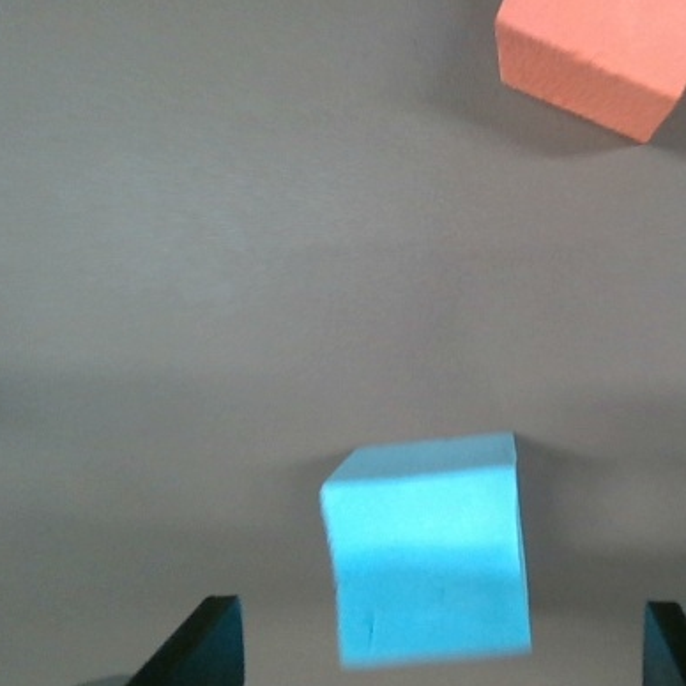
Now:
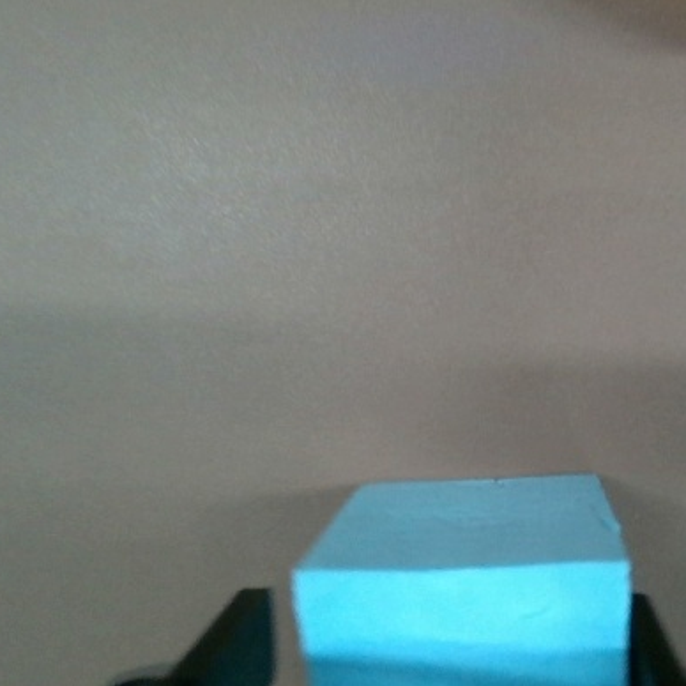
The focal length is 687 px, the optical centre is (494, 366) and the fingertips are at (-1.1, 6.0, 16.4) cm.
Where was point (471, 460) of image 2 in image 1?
[429, 427]
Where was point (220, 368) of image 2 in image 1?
[257, 374]
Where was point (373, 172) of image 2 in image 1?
[357, 240]
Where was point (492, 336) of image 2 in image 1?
[440, 344]
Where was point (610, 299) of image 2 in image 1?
[516, 318]
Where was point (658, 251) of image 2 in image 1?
[546, 286]
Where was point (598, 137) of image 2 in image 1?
[502, 213]
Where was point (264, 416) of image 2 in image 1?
[288, 405]
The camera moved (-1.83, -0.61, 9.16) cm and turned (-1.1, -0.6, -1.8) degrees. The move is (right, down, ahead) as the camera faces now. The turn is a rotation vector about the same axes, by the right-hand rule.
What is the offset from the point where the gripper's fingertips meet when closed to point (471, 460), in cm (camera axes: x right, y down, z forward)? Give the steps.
Same point in image 1: (429, 427)
Lens distortion: small
With the camera's turn undone = (429, 427) rotated by (1.1, 0.6, 1.8) degrees = (435, 412)
Shift in y = 412 - 460 = -48 px
Pixels from centre = 412 - 366 = 46 px
Depth = (focal length × move down - pixels from centre × move ahead) / shift = (687 × (-0.61) - 46 × 9.16) / (-48) = (-419.07 - 421.36) / (-48) = -840.43 / (-48) = 17.5 cm
Right of the camera = (x - centre x) × depth / focal length = (471 - 494) × 17.5 / 687 = -0.6 cm
Down from the camera = (y - centre y) × depth / focal length = (460 - 366) × 17.5 / 687 = 2.4 cm
From the fingertips = (right, down, depth) - fingertips = (-0.6, 2.4, 17.5) - (-1.1, 6.0, 16.4) = (0.5, -3.6, 1.1) cm
Would the fingertips close on that exact spot? no
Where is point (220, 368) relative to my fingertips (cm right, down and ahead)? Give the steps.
Same point in image 1: (257, 374)
Lens distortion: small
With the camera's turn undone = (257, 374) rotated by (1.1, 0.6, 1.8) degrees = (265, 353)
Shift in x = 265 - 220 = 45 px
Pixels from centre = 265 - 494 = -229 px
Depth = (focal length × move right - pixels from centre × move ahead) / shift = (687 × (-1.83) - (-229) × 9.16) / 45 = (-1257.21 - (-2097.64)) / 45 = 840.43 / 45 = 18.7 cm
Right of the camera = (x - centre x) × depth / focal length = (220 - 494) × 18.7 / 687 = -7.5 cm
Down from the camera = (y - centre y) × depth / focal length = (368 - 366) × 18.7 / 687 = 0.1 cm
From the fingertips = (right, down, depth) - fingertips = (-7.5, 0.1, 18.7) - (-1.1, 6.0, 16.4) = (-6.4, -5.9, 2.3) cm
Would the fingertips close on that exact spot? no
